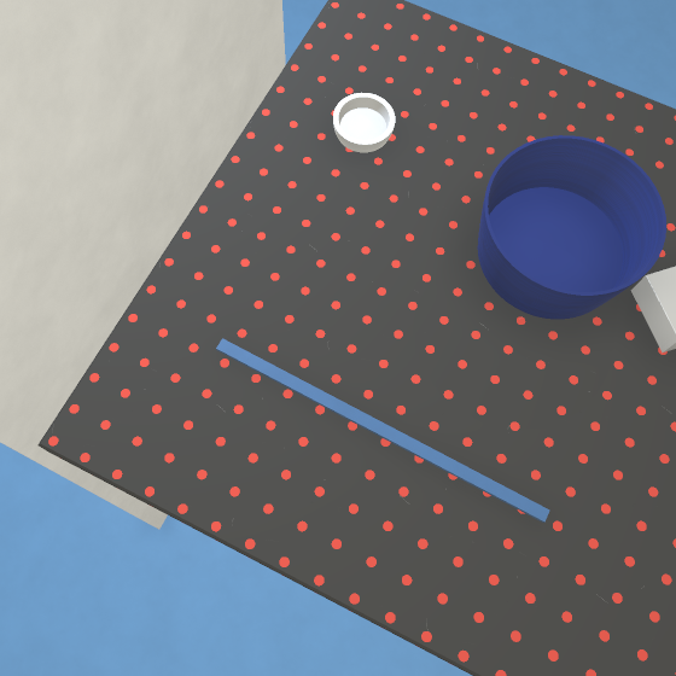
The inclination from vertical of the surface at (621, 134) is 90 degrees.
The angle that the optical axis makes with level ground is 69 degrees.
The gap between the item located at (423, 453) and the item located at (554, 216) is 0.140 m.
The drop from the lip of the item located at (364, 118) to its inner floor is 0.013 m.
